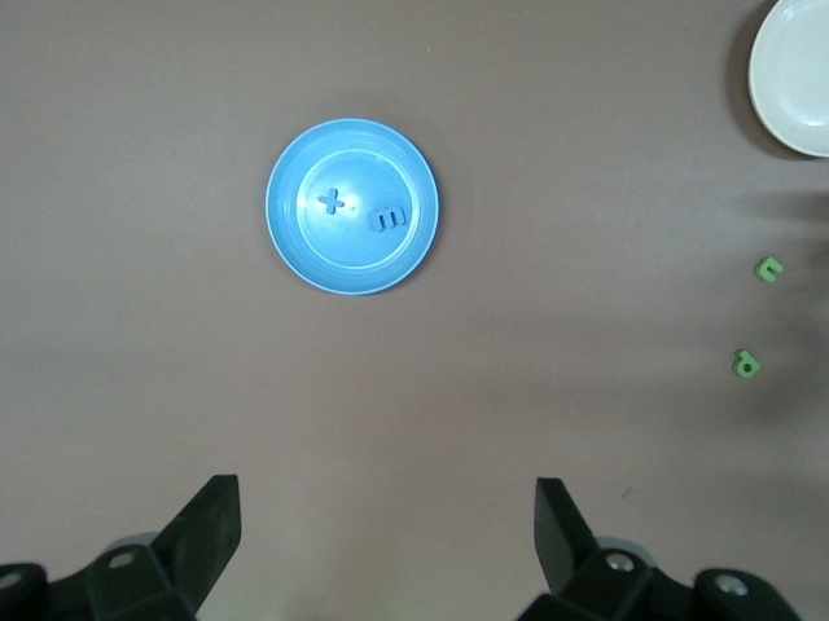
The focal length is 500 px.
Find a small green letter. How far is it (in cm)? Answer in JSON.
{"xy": [746, 365], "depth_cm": 61.8}
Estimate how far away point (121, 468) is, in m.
0.649
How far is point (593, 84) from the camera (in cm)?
57.8
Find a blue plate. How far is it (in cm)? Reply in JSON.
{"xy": [352, 190], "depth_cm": 59.1}
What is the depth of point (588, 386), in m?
0.628
